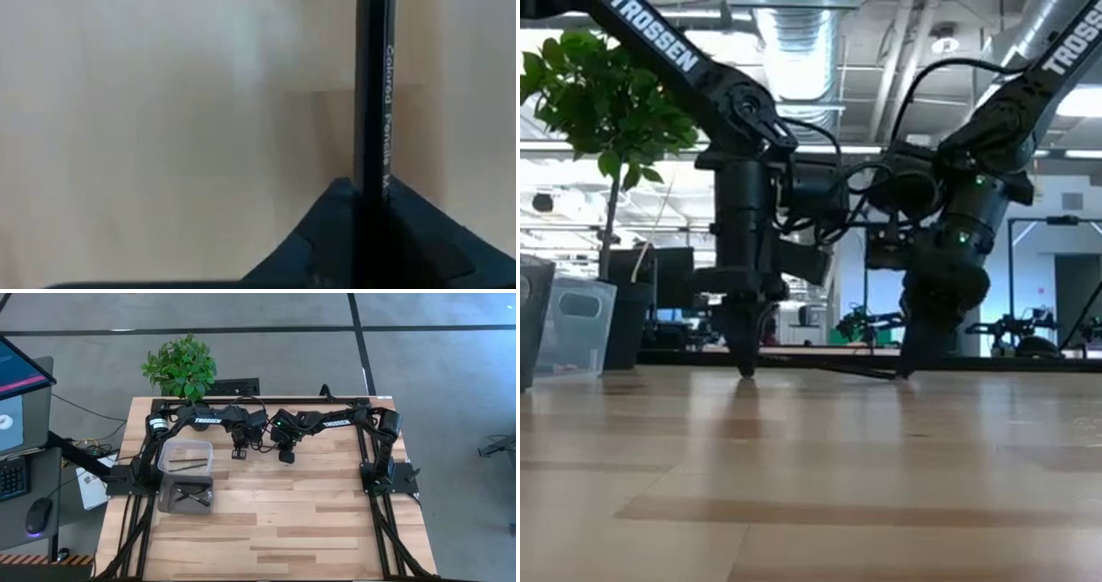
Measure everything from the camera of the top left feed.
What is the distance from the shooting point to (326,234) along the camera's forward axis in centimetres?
7.3

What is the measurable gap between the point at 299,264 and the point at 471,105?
5.7 centimetres

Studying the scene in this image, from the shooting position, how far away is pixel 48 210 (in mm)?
122

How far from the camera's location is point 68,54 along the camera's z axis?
0.348ft

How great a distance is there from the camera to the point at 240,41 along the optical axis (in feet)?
0.319

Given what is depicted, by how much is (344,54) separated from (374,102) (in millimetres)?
16

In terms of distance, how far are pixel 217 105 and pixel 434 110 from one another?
0.166 ft

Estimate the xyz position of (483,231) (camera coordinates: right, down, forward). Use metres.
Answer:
(0.056, 0.022, 0.101)

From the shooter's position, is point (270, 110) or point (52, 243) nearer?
point (270, 110)

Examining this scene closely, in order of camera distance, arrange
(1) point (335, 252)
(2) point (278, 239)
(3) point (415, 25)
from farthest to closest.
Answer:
(2) point (278, 239) → (3) point (415, 25) → (1) point (335, 252)

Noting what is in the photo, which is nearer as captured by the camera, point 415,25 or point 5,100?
point 415,25

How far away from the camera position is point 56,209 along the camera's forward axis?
0.121 metres

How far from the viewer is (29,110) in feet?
0.370

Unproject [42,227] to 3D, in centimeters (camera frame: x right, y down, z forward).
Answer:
(-5.6, 2.2, 12.4)

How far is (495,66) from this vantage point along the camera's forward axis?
3.46 inches

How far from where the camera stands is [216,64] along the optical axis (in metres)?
0.100

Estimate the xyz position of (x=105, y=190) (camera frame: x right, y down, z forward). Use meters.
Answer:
(-0.038, 0.012, 0.117)

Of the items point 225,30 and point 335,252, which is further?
point 225,30

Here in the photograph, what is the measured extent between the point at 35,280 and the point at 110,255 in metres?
0.024

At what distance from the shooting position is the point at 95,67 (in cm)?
10.6

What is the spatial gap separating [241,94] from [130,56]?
0.027m

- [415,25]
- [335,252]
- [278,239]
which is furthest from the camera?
[278,239]

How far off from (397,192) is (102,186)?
7.4cm
